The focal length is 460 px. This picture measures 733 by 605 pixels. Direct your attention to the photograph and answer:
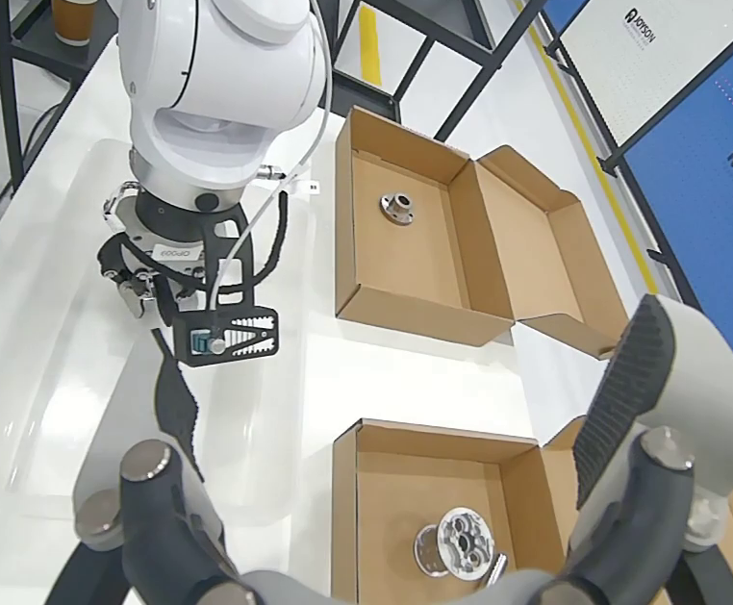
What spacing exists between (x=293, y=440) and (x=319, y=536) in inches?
3.23

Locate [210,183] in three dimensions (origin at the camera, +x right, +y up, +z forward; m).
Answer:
(-0.102, 0.077, 0.305)

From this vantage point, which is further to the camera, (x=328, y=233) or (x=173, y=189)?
(x=328, y=233)

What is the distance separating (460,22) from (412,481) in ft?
2.44

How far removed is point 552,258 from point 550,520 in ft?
1.38

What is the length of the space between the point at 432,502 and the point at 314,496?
118 millimetres

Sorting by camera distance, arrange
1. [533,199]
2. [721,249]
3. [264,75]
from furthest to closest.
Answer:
[721,249]
[533,199]
[264,75]

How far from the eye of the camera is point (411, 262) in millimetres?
606

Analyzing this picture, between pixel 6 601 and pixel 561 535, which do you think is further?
pixel 561 535

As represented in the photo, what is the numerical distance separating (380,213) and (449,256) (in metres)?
0.12

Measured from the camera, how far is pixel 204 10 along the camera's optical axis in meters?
0.23

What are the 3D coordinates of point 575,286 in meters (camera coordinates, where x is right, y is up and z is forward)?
(0.328, 0.023, 0.697)

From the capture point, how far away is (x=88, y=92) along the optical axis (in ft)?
1.68

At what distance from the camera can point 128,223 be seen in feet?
1.16

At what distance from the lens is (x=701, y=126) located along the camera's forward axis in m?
2.16

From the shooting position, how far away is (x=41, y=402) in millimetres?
373

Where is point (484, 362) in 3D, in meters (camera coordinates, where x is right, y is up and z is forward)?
(0.150, -0.079, 0.593)

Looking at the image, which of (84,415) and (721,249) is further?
(721,249)

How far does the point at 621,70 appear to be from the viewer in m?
2.62

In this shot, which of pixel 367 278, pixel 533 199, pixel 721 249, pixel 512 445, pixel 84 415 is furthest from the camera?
pixel 721 249

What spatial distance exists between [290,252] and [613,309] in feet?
1.51

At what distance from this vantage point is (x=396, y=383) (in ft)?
1.69

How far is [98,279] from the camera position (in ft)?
1.43
